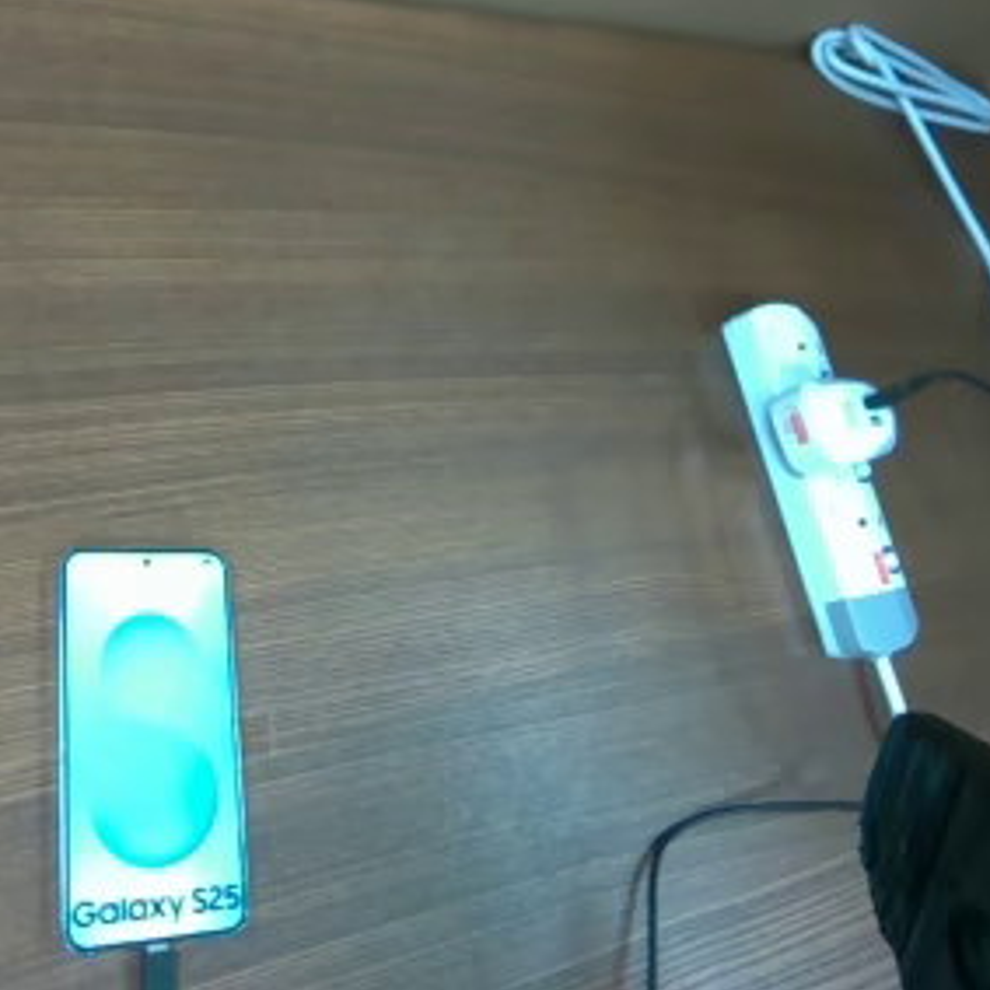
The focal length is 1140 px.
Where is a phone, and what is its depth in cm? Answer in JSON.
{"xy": [148, 659], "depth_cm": 44.8}
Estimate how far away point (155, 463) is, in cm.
48.5
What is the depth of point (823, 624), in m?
0.621
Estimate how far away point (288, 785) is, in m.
0.459
